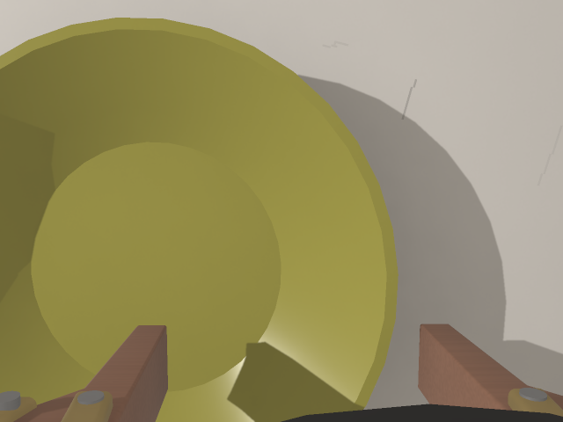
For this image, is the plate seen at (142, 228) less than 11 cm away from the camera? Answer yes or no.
no
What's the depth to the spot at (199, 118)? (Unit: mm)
about 152 mm
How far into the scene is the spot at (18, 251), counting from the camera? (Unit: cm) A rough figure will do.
about 16 cm
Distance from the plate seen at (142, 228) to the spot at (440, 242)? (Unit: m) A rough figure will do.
about 0.09 m
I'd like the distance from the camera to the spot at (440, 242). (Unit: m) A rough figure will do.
about 0.16 m
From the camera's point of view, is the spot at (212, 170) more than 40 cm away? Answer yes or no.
no
